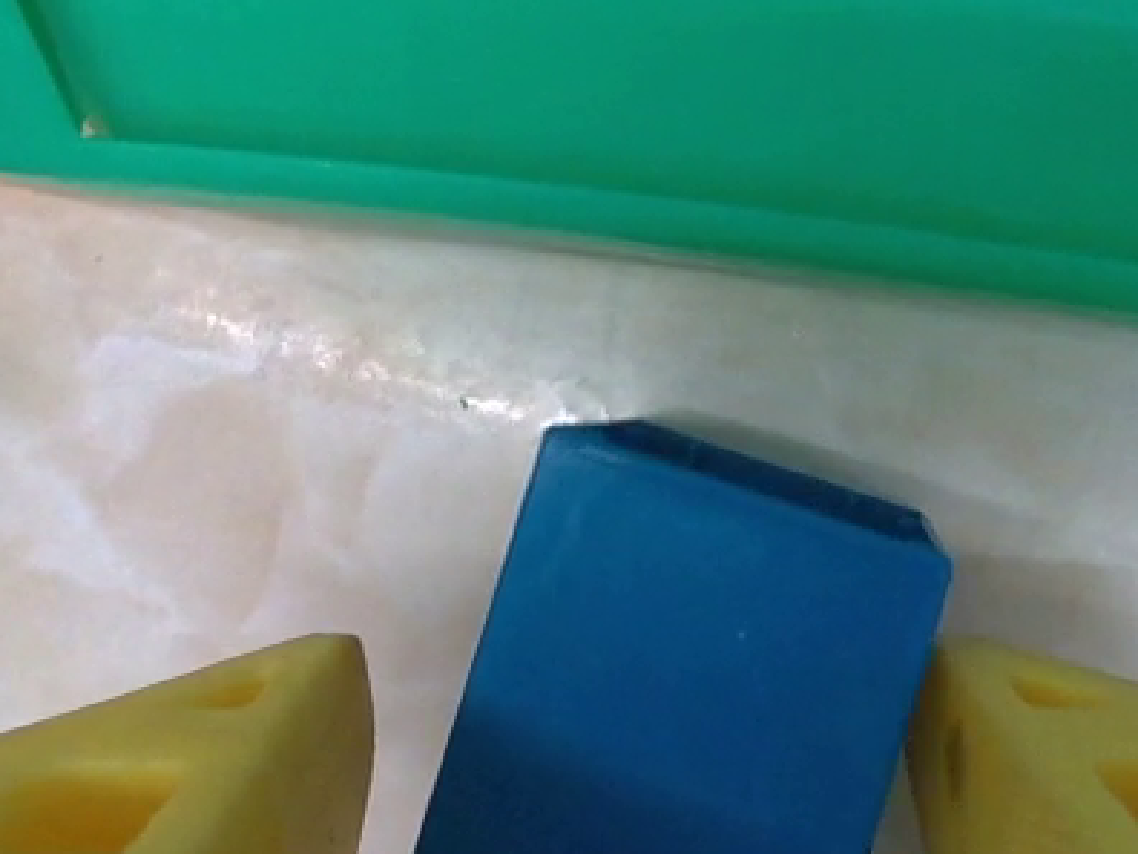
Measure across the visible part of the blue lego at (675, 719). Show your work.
True span ≈ 3.2 cm
Endpoints: (474, 657), (889, 786)
Apparent span = √((889 - 474)² + (786 - 657)²) = 435 px
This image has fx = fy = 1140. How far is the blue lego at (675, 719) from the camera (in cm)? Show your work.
Depth = focal length × true span / apparent span = 1140 × 3.2 / 435 = 8.4 cm
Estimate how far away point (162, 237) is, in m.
0.13
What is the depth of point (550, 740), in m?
0.08
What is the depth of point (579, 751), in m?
0.08
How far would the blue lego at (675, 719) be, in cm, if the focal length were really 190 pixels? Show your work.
Depth = focal length × true span / apparent span = 190 × 3.2 / 435 = 1.4 cm
